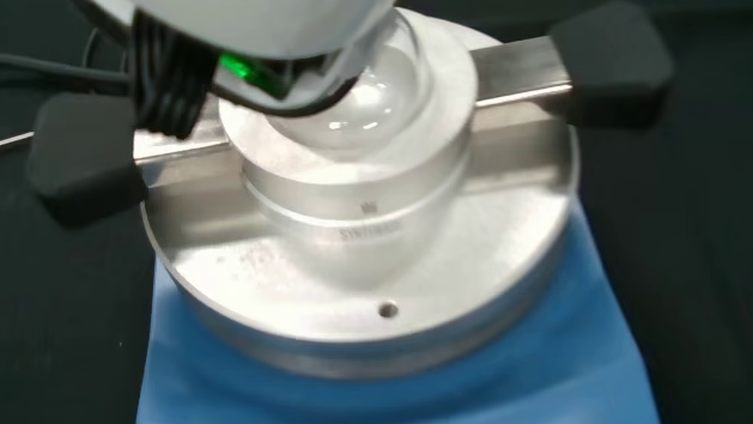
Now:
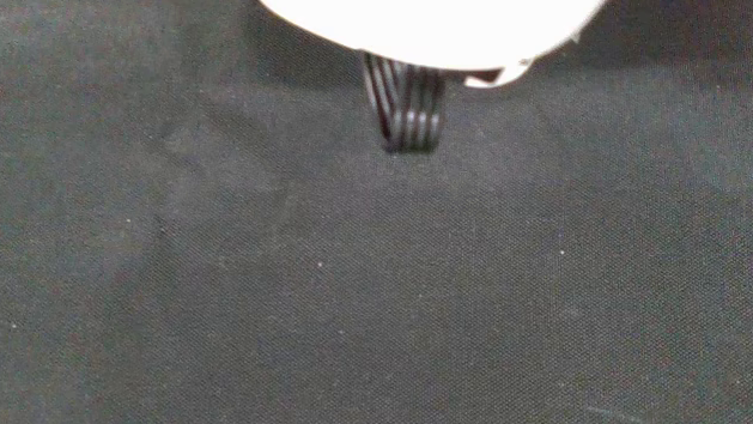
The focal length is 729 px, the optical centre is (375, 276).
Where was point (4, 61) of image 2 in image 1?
out of view
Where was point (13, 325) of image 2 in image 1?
out of view
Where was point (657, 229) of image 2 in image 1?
out of view
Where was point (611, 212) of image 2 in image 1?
out of view
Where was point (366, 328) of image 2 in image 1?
out of view
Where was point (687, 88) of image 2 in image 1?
out of view
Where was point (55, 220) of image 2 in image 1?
out of view
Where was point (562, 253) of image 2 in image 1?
out of view
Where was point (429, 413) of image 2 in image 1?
out of view
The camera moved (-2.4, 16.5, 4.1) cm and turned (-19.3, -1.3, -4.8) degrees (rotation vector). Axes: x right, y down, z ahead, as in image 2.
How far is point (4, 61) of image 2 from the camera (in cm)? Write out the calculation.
Same point in image 1: out of view, so can't triangulate
Depth by eye ≈ 21.6 cm
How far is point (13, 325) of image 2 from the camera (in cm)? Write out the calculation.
Same point in image 1: out of view, so can't triangulate
Depth by eye ≈ 19.5 cm
